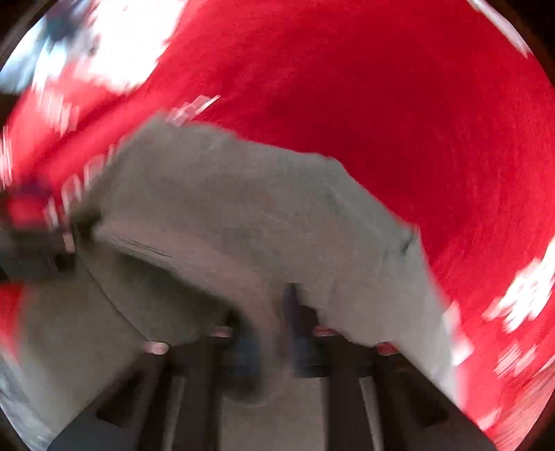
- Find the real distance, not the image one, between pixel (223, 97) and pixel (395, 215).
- 232 millimeters
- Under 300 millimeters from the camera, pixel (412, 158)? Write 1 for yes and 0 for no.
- 1
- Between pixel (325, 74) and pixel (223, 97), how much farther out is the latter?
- 66 millimeters
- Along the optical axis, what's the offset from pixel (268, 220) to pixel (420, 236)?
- 47 millimeters
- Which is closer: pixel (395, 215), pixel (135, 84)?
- pixel (395, 215)
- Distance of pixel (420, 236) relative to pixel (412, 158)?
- 83 millimeters
